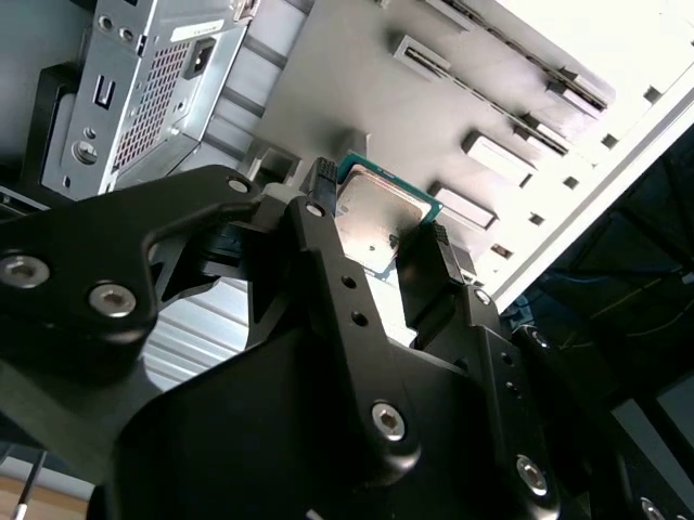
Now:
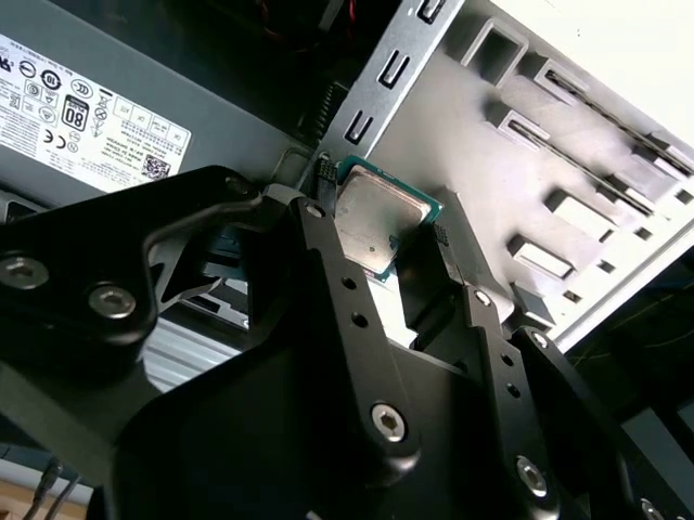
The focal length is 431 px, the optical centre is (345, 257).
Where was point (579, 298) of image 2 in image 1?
[510, 253]
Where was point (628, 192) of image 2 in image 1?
[540, 128]
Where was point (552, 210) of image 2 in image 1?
[466, 152]
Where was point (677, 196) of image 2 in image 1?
[603, 141]
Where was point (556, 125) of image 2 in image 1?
[462, 56]
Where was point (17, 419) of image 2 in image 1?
on the gripper
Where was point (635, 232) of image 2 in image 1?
[564, 181]
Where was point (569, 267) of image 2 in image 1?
[492, 215]
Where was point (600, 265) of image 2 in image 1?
[530, 219]
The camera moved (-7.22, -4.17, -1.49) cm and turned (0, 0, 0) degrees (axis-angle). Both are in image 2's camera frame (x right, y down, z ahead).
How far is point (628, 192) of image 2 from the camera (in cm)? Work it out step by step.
In image 1: (540, 128)
Lens distortion: small
Corrected for the turn = (540, 128) rotated by (0, 0, 0) degrees = (540, 128)
Shift in x = 540 − 628 = -88 px
Pixels from centre = 540 − 345 = 195 px
Depth = (focal length × move right − pixels from centre × move ahead) ÷ shift = (431 × (-7.22) − 195 × (-1.49)) ÷ (-88) = (-3111.82 − (-290.55)) ÷ (-88) = -2821.27 ÷ (-88) = 32.1 cm
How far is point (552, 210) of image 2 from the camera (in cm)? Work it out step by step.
In image 1: (466, 152)
Lens distortion: small
Corrected for the turn = (466, 152) rotated by (0, 0, 0) degrees = (466, 152)
Shift in x = 466 − 552 = -86 px
Pixels from centre = 466 − 345 = 121 px
Depth = (focal length × move right − pixels from centre × move ahead) ÷ shift = (431 × (-7.22) − 121 × (-1.49)) ÷ (-86) = (-3111.82 − (-180.29)) ÷ (-86) = -2931.53 ÷ (-86) = 34.1 cm
